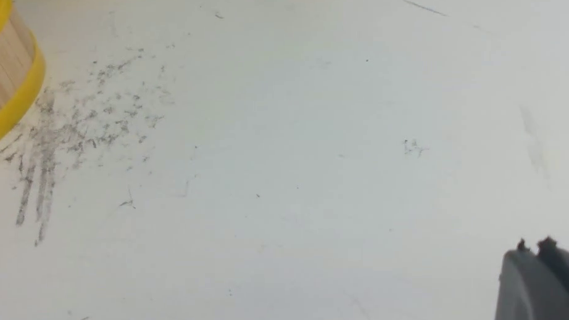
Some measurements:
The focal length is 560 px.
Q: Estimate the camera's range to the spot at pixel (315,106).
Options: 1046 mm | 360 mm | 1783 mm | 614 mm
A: 360 mm
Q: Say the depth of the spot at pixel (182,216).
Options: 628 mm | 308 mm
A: 308 mm
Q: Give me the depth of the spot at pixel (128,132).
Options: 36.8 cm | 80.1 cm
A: 36.8 cm
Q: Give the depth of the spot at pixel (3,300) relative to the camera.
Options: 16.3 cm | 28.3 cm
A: 28.3 cm
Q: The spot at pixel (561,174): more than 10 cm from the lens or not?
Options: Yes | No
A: Yes
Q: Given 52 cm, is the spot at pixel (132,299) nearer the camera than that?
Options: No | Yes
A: Yes
